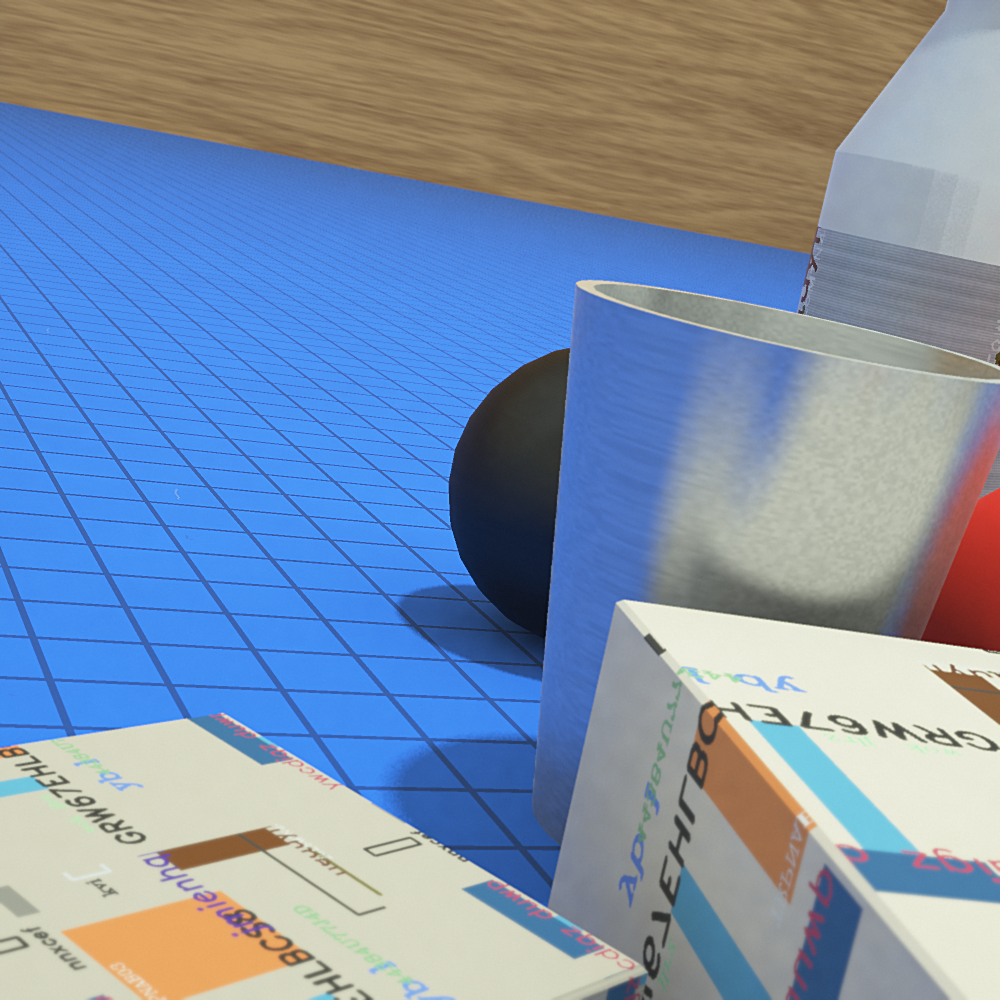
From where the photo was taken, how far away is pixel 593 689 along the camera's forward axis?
0.271 metres

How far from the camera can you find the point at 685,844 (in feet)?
0.662

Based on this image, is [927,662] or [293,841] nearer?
[293,841]

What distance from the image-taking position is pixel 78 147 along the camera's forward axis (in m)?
1.979

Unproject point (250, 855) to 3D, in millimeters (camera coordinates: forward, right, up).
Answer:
(193, -29, -41)

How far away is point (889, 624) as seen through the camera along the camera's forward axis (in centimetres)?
26.2

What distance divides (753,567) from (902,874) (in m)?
0.095

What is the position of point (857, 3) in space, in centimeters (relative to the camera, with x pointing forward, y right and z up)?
(340.1, 73.5, 102.1)

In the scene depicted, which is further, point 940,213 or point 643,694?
point 940,213

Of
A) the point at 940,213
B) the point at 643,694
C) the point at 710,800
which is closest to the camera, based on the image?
the point at 710,800

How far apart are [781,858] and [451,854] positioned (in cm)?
4.7

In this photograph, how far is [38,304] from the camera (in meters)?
0.745

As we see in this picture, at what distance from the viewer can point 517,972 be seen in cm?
17.9

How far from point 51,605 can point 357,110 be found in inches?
110.70

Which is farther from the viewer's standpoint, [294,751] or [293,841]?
[294,751]

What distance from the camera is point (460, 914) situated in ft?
0.621

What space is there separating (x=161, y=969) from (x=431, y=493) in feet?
1.206

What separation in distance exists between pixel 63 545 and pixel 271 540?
60 mm

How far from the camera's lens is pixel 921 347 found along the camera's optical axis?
0.301 meters

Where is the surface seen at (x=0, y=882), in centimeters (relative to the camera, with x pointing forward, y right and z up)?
(17.5, -5.3, -4.1)

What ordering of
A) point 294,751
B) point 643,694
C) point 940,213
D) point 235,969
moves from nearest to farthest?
point 235,969 < point 643,694 < point 294,751 < point 940,213

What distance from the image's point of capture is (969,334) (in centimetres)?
36.8

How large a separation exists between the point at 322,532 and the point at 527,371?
3.92 inches
